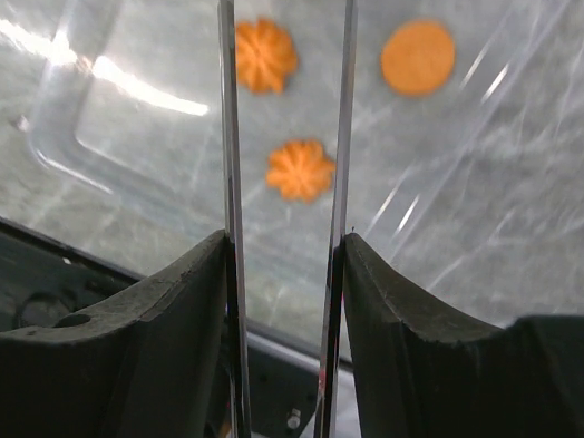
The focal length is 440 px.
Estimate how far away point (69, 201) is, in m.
0.301
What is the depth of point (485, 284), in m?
0.313
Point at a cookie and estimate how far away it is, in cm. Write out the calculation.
Position in the image: (300, 169)
Edge pixels: (268, 165), (332, 173)
Size in pixels = √((332 − 268)² + (173 − 165)²) = 64 px
Physical size ≈ 4.1 cm
Distance from the camera = focal length × physical size / size in pixels = 440 × 4.1 / 64 = 28.2 cm
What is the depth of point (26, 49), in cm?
26.9
